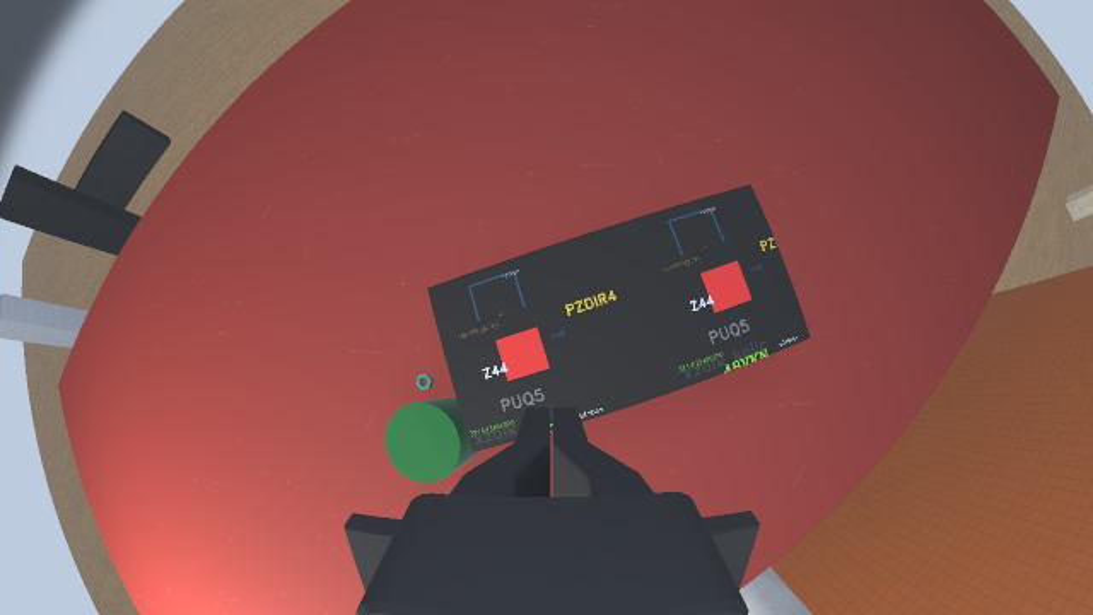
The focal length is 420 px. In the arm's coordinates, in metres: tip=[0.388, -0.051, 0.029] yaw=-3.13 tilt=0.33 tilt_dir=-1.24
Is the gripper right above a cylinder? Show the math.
Cylinder: pixel (427, 439)
Spot straight below the gripper: (562, 418)
Error right in the image ~ -0.073 m
Error up in the image ~ -0.015 m
Image right, in the arm's axes = (cos(yaw), sin(yaw)) = (cos(-3.13), sin(-3.13)) = (-1.000, -0.012)
Image up, in the arm's axes = (-sin(yaw), cos(yaw)) = (0.012, -1.000)
Move = error right * image right + error up * image up = -0.073 * (-1.000, -0.012) + (-0.015) * (0.012, -1.000) = (0.073, 0.016) m
New position = tip + move = (0.388, -0.051) + (0.073, 0.016) = (0.461, -0.035) m
Length of the move = sqrt(0.073**2 + 0.016**2) = 0.075 m
Lined up (within 0.02 m)? 0.075 >= 0.02, so no
